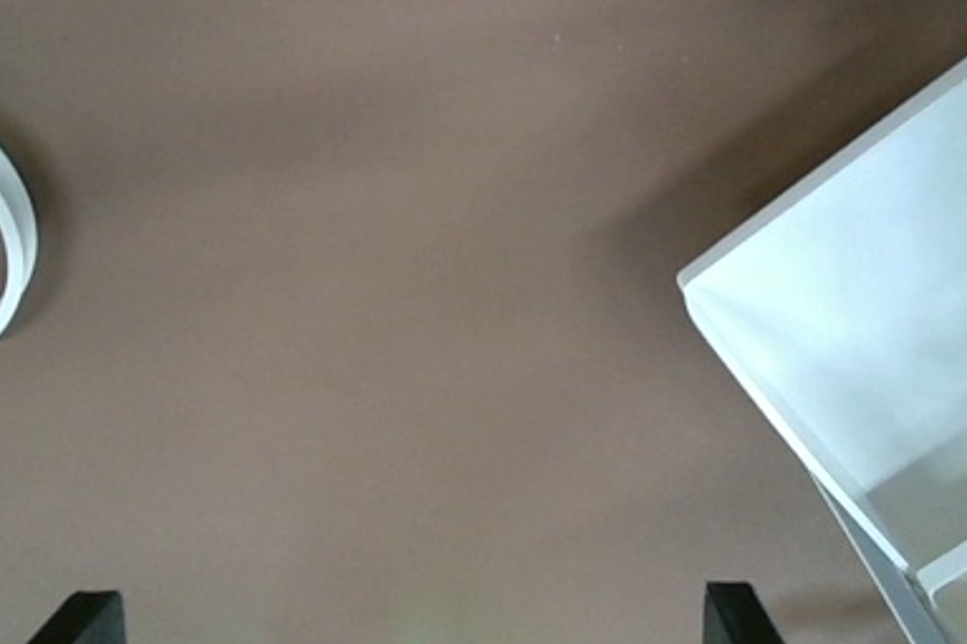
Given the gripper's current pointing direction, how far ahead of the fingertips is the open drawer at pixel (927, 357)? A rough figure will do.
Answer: about 12 inches
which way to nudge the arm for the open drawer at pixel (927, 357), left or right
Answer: right
